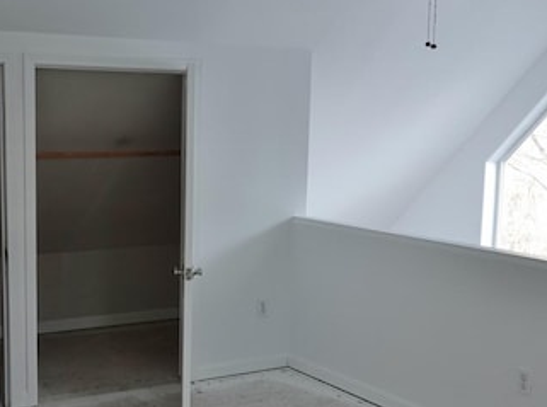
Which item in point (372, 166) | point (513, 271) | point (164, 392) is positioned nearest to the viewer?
point (513, 271)

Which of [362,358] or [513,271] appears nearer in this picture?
[513,271]

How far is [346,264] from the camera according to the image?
206 inches

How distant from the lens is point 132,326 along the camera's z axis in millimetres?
6701

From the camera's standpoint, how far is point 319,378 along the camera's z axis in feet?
17.8

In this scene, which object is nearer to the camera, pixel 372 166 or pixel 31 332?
pixel 31 332

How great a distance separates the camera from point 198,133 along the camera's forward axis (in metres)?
5.14

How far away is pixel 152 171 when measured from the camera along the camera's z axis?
6.17m

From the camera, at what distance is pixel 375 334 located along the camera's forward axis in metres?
5.02

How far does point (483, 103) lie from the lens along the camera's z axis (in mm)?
6786

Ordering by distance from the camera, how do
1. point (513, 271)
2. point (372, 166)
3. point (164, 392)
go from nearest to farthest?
1. point (513, 271)
2. point (164, 392)
3. point (372, 166)

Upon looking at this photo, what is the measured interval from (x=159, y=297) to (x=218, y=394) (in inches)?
79.1

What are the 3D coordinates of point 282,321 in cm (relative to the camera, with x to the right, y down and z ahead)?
(5, 80, 565)

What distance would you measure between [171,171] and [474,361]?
2.82 metres

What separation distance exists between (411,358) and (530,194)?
289 cm

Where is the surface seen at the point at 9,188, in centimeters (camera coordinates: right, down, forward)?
(-146, -9, 444)

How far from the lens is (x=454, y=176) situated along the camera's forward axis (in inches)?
290

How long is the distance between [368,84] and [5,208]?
8.82 ft

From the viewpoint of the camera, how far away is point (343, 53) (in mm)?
5527

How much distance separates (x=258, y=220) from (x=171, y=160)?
3.56 ft

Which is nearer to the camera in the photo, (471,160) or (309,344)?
(309,344)

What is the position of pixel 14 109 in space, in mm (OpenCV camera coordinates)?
(-1408, -512, 4378)

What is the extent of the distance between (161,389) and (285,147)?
5.82ft
